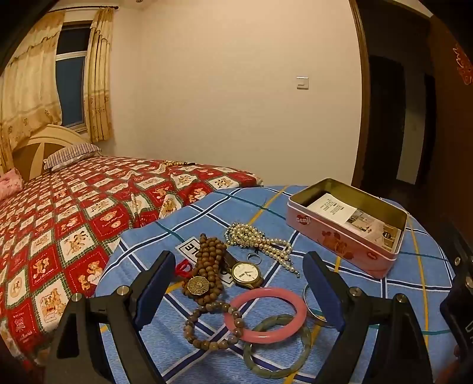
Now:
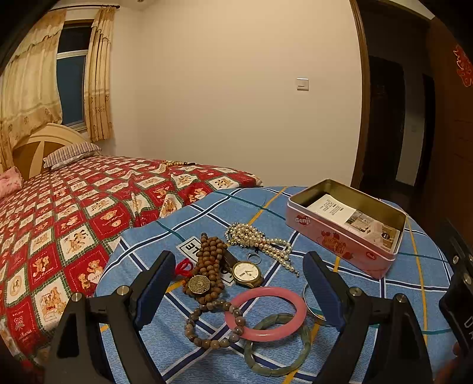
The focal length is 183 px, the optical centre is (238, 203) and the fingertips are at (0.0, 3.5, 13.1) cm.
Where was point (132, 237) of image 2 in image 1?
[132, 237]
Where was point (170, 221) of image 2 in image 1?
[170, 222]
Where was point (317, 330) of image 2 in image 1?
[318, 332]
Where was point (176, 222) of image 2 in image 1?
[176, 223]
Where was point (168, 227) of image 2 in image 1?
[167, 227]
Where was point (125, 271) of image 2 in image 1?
[125, 271]
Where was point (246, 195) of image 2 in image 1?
[246, 195]
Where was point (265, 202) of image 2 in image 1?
[265, 202]
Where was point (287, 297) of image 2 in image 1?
[287, 298]
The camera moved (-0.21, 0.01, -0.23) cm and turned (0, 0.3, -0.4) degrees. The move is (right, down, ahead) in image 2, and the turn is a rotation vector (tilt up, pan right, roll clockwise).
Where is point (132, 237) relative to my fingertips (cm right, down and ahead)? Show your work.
Match in image 1: (132, 237)
Lens distortion: too large to triangulate
Depth ≈ 23.4 cm
Right of the camera ≈ -15.6 cm
Down from the camera ≈ 4.9 cm
Offset = (right, down, depth) − fingertips = (-15.6, 4.9, 23.4) − (0.0, 3.5, 13.1) = (-15.6, 1.4, 10.3) cm
Would the fingertips close on that exact spot? no
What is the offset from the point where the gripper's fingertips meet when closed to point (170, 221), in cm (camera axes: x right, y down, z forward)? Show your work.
Match in image 1: (170, 222)
Lens distortion: small
Corrected for the turn = (170, 222) rotated by (0, -0.3, 0.4) degrees = (169, 222)
Parallax in x = 169 − 170 = -1 px, too small to triangulate
Depth ≈ 29.3 cm
Right of the camera ≈ -11.5 cm
Down from the camera ≈ 3.0 cm
Offset = (right, down, depth) − fingertips = (-11.5, 3.0, 29.3) − (0.0, 3.5, 13.1) = (-11.5, -0.5, 16.2) cm
Would the fingertips close on that exact spot? no
